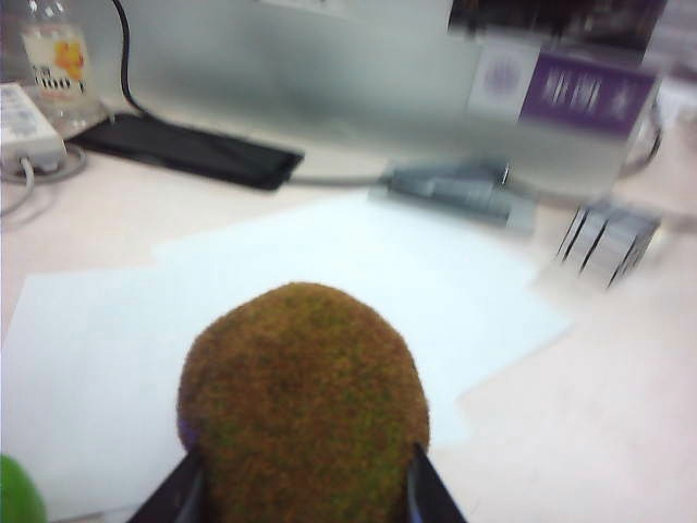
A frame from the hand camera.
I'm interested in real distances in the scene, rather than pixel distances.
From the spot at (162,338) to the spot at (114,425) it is 74 mm.
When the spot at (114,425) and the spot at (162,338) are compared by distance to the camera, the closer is the spot at (114,425).
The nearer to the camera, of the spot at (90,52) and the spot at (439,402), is the spot at (439,402).
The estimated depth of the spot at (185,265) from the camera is 433 mm.
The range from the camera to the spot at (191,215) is 497 mm.
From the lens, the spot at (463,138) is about 604 mm away.
